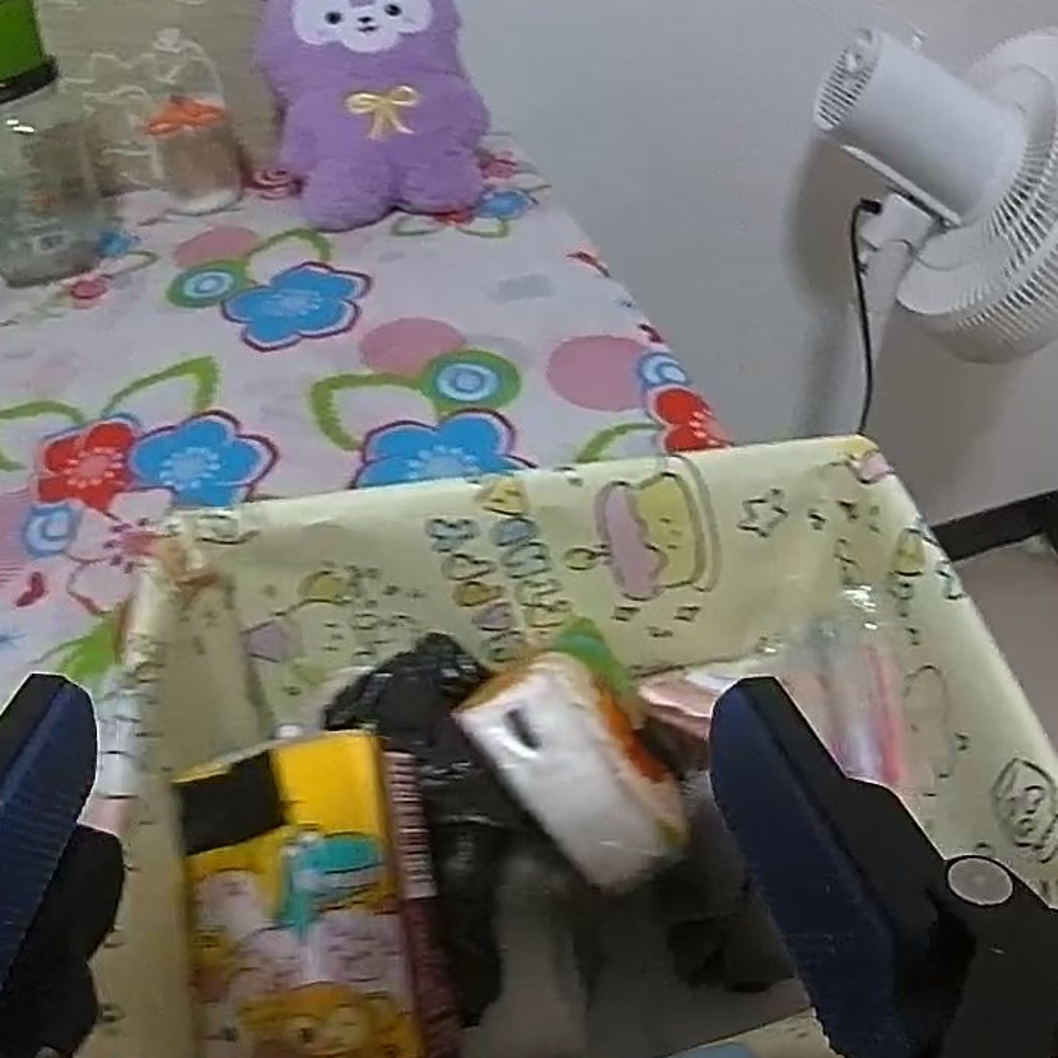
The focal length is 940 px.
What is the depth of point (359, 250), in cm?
55.7
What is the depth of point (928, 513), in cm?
110.8
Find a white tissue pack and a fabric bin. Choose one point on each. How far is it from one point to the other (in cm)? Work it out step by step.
White tissue pack: at (575, 769), depth ≈ 18.2 cm
Fabric bin: at (984, 709), depth ≈ 16.6 cm
Difference across the image ≈ 9.0 cm
Depth difference = 18.2 - 16.6 = 1.6 cm
Straight-line distance = √(difference across the image² + depth difference²) = √(9.0² + 1.6²) = 9.1 cm
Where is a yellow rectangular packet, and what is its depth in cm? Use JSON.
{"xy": [303, 905], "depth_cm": 16.4}
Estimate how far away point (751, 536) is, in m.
0.241
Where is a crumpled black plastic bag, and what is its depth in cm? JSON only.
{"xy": [409, 693], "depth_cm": 21.3}
